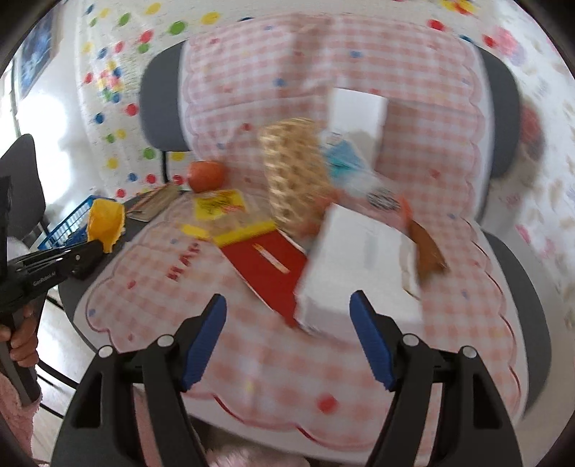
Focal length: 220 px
### Say the depth of point (249, 233). Report lengths in cm. Just the number.
26.7

### Give the depth of point (154, 236) relative to the camera. Report lengths in cm. Just the number.
31.1

### How far are point (154, 236) and point (156, 161) from each other? Report lengths in cm. Just the number.
42.8

